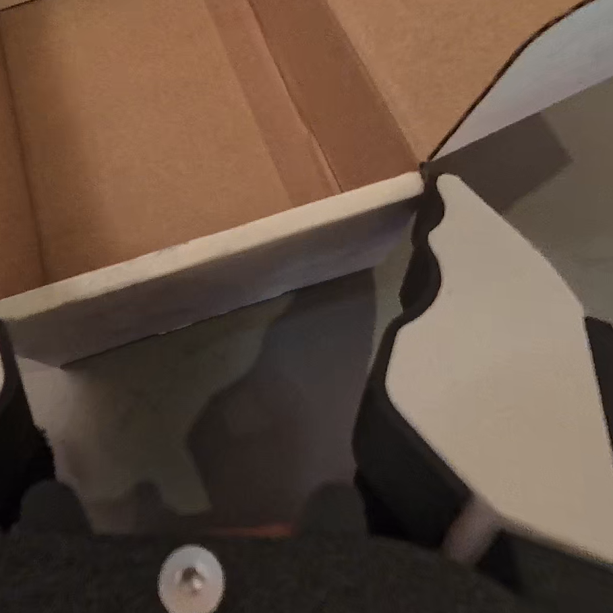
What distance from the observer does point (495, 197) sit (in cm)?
18.4

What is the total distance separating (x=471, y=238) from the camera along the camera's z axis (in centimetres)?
10.7

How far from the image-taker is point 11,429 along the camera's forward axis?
0.226ft

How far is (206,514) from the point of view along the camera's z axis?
154 mm

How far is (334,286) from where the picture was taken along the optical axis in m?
0.172

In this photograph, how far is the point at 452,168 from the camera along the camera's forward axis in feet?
0.608

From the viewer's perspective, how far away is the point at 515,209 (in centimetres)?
18.3

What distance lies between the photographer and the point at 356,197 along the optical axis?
121 millimetres

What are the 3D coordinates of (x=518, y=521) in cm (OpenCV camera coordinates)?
(2.1, 2.1, 6.9)

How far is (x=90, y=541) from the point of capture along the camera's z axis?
0.177ft
